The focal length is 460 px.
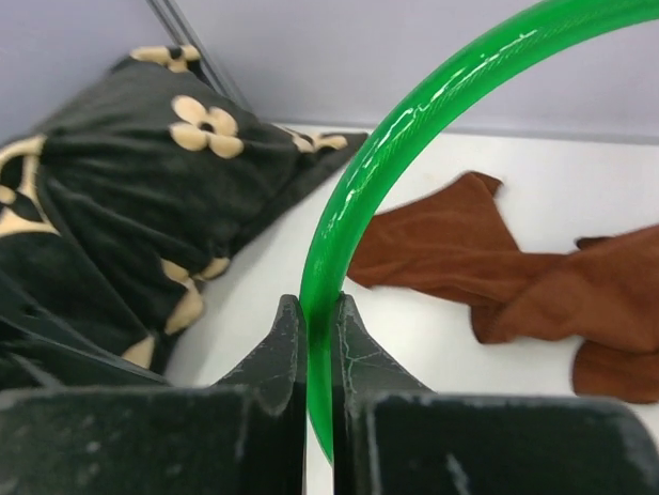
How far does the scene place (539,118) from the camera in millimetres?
600

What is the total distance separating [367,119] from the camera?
761 mm

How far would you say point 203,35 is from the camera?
2.593 ft

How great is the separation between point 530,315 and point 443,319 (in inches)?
3.61

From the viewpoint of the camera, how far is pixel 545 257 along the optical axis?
0.460 m

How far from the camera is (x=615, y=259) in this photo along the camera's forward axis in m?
0.419

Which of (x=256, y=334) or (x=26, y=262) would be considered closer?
(x=26, y=262)

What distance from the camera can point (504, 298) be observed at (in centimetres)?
44.4

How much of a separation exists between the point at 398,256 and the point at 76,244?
0.358 meters

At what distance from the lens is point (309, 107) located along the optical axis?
80.7cm

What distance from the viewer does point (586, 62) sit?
0.516 metres

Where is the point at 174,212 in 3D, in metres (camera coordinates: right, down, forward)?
(-0.187, -0.042, 0.556)

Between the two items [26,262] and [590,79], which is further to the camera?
[590,79]

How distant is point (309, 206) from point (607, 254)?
38.7cm

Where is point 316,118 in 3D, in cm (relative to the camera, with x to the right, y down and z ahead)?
(-2.3, -23.0, 82.3)

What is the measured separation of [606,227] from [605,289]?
3.78 inches

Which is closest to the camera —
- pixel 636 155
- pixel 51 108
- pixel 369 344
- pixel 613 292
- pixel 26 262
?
pixel 369 344

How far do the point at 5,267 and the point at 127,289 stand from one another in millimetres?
122

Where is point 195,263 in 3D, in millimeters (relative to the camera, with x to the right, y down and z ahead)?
(-171, 21, 590)

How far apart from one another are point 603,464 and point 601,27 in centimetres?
10.6

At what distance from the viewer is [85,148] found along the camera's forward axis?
52.8 cm

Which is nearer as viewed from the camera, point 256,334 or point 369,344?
point 369,344

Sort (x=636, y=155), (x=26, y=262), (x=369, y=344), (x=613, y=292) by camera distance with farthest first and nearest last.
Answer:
(x=636, y=155) > (x=26, y=262) > (x=613, y=292) > (x=369, y=344)
